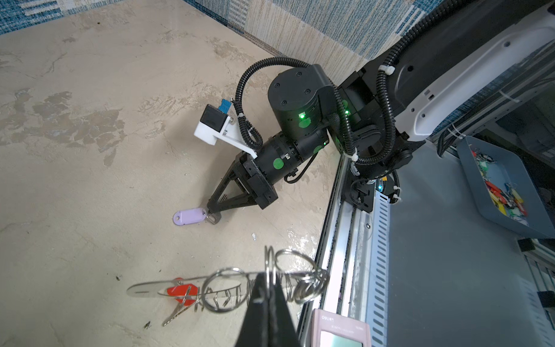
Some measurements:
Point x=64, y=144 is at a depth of 299 millimetres.
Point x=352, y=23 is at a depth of 548 millimetres.
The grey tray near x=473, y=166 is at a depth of 608 millimetres.
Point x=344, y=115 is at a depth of 233 millimetres.
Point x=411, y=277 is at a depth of 401 millimetres.
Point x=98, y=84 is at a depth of 369 millimetres.
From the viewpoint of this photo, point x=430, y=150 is 648 millimetres away.
